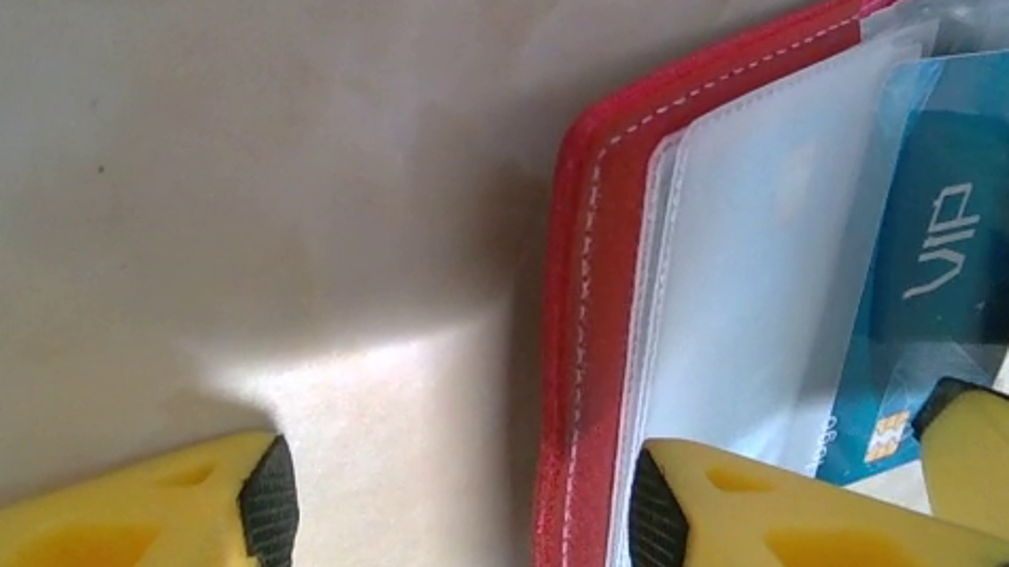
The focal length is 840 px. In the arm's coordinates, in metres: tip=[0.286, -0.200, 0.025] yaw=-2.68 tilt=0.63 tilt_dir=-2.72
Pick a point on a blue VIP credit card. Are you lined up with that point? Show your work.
Blue VIP credit card: at (990, 130)
Spot straight below the gripper: (404, 412)
Gap right in the picture ≈ 0.097 m
Gap up in the picture ≈ 0.019 m
Picture right, in the arm's axes = (cos(yaw), sin(yaw)) = (cos(-2.68), sin(-2.68)) = (-0.895, -0.445)
Picture up, in the arm's axes = (-sin(yaw), cos(yaw)) = (0.445, -0.895)
Move = gap right * picture right + gap up * picture up = 0.097 * (-0.895, -0.445) + 0.019 * (0.445, -0.895) = (-0.078, -0.060) m
Target = tip + move = (0.286, -0.200) + (-0.078, -0.060) = (0.208, -0.260) m
Length of the move = sqrt((-0.078)^2 + (-0.060)^2) = 0.098 m
Lined up (within 0.02 m)? 0.098 >= 0.02, so no
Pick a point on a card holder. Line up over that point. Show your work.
Card holder: at (770, 109)
Spot straight below the gripper: (404, 412)
Gap right in the picture ≈ 0.046 m
Gap up in the picture ≈ 0.033 m
Picture right, in the arm's axes = (cos(yaw), sin(yaw)) = (cos(-2.68), sin(-2.68)) = (-0.895, -0.445)
Picture up, in the arm's axes = (-sin(yaw), cos(yaw)) = (0.445, -0.895)
Move = gap right * picture right + gap up * picture up = 0.046 * (-0.895, -0.445) + 0.033 * (0.445, -0.895) = (-0.026, -0.050) m
Target = tip + move = (0.286, -0.200) + (-0.026, -0.050) = (0.260, -0.250) m
Length of the move = sqrt((-0.026)^2 + (-0.050)^2) = 0.056 m
Lined up to begin with (within 0.02 m)? 0.056 >= 0.02, so no
